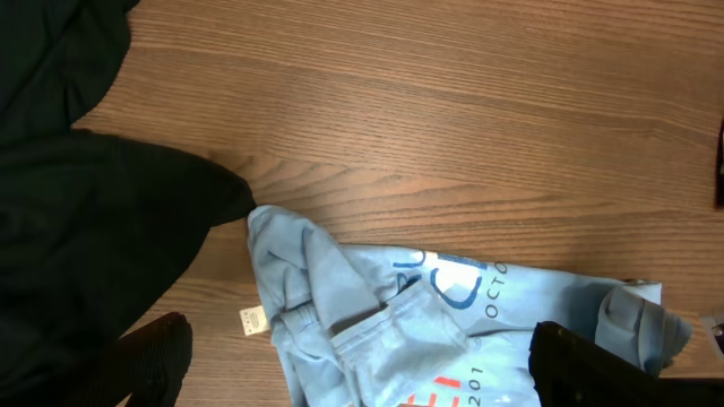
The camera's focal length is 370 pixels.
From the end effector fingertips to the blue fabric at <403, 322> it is twenty-seven centimetres.
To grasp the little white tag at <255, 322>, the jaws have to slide left.
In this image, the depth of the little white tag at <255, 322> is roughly thirty-six centimetres.
